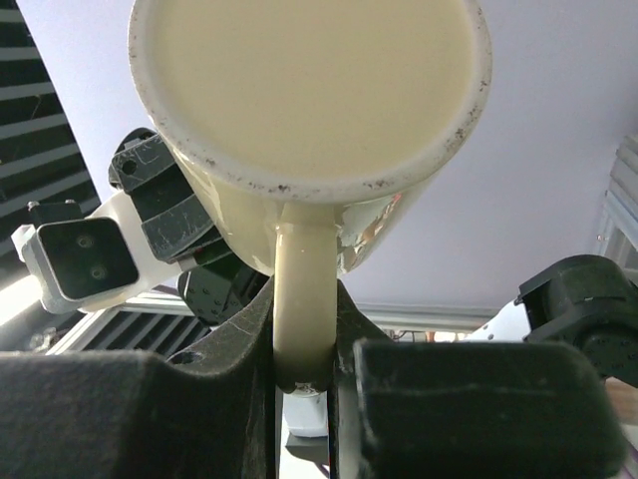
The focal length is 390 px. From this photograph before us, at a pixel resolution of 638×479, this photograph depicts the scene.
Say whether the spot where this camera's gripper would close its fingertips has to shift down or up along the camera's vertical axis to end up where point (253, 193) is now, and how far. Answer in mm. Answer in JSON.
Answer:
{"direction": "up", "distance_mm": 27}

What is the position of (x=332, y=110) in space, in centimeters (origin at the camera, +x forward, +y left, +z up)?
(9.7, -0.1, 3.1)

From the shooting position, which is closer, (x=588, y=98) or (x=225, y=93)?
(x=225, y=93)

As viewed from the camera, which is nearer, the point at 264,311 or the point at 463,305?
the point at 264,311

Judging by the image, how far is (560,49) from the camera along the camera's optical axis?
45.4cm

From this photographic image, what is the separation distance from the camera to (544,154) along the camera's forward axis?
1.709ft

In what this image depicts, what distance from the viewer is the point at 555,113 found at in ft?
1.612

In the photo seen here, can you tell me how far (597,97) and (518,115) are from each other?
0.088m

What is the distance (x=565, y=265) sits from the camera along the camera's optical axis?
0.996 feet

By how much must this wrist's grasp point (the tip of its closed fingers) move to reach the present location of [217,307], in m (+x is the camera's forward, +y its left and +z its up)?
(0.133, 0.075, -0.034)

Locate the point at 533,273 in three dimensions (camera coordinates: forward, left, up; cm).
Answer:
(62.2, -33.1, -5.9)

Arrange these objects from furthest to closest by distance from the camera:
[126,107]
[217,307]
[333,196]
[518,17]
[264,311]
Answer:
[126,107] → [518,17] → [217,307] → [264,311] → [333,196]

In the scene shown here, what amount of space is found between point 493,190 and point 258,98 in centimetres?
53.5

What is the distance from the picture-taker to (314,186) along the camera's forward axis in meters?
0.090

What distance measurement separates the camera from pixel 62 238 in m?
0.193

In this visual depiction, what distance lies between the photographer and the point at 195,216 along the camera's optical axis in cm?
20.4

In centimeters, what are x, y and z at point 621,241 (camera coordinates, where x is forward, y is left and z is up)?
(50.7, -38.6, -0.7)

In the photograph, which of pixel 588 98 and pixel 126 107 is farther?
pixel 126 107

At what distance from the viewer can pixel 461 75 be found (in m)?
0.099

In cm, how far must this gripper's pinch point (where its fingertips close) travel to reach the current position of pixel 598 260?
25.7

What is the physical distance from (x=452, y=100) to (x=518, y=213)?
1.768 feet

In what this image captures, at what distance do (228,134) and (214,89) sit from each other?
0.013 meters

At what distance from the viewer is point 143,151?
0.207m

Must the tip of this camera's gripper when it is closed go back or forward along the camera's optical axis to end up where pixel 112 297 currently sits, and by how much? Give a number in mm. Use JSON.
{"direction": "forward", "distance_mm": 61}

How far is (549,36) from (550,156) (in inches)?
5.87

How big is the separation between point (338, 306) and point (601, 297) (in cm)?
24.9

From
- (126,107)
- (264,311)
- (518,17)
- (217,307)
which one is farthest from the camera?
(126,107)
